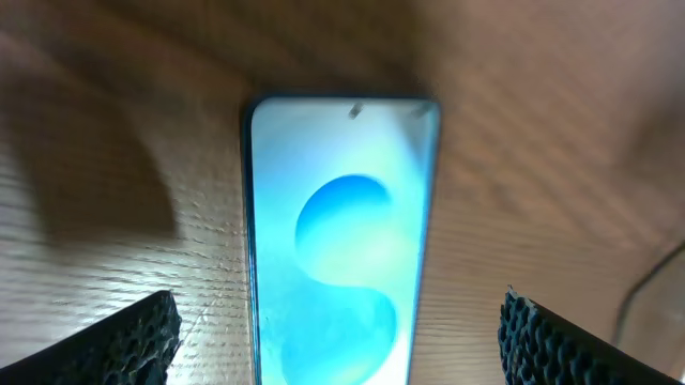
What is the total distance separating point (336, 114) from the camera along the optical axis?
0.115 m

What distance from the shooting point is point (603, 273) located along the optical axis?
0.864 ft

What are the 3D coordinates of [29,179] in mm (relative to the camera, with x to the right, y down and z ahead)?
(-83, -4, 90)

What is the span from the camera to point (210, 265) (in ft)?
0.390

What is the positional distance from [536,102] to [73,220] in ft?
0.643

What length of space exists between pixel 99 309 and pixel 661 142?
344mm

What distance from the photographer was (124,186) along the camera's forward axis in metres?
0.100

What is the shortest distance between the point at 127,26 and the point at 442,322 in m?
0.185

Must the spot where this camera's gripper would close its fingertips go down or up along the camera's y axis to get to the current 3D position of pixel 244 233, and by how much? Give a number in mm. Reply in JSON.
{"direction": "up", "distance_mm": 20}

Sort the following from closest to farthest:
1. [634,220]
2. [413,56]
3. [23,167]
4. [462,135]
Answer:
[23,167], [413,56], [462,135], [634,220]

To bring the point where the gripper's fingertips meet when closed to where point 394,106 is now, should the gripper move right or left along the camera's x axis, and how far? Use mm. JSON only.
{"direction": "right", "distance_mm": 18}

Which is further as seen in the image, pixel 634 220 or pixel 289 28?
pixel 634 220

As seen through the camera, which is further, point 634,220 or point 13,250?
point 634,220

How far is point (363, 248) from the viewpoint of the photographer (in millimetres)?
136

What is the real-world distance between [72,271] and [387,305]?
114 mm

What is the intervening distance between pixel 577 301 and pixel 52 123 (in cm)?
31.5

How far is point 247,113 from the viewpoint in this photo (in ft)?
0.362

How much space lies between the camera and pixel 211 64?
0.334 ft

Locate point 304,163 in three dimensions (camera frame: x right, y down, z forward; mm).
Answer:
(-13, -10, 114)

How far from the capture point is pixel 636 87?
8.36 inches

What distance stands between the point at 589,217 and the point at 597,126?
63 millimetres

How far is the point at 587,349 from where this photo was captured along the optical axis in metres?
0.068

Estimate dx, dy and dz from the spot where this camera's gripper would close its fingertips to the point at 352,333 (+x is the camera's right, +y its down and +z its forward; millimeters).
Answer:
(4, 25, 51)

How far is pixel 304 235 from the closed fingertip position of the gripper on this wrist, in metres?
0.036

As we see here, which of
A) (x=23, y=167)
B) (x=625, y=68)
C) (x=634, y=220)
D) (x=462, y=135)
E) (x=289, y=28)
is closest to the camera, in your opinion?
(x=23, y=167)

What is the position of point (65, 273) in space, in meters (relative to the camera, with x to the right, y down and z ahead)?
(-0.081, 0.023, 0.099)

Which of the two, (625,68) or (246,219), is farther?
(625,68)
